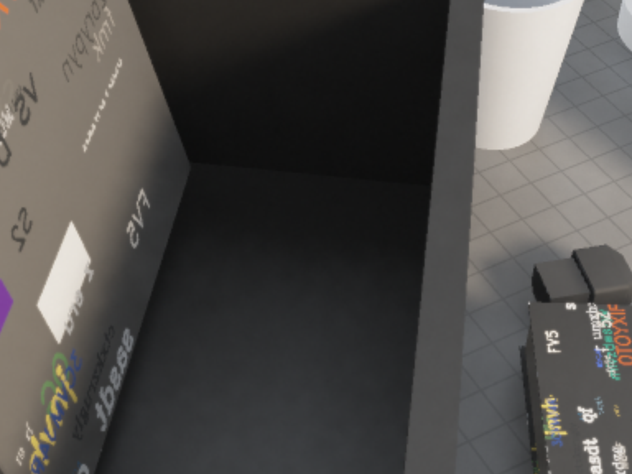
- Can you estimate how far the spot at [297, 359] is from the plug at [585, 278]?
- 0.124 m
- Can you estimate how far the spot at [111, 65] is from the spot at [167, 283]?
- 0.102 m
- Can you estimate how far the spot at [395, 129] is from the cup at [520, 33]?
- 0.069 m
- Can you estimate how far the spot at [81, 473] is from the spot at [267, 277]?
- 0.129 m
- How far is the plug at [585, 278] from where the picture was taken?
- 0.487 m
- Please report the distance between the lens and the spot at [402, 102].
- 0.513 m
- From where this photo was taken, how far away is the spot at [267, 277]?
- 0.507 m
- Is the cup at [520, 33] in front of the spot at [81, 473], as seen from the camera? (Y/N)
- N
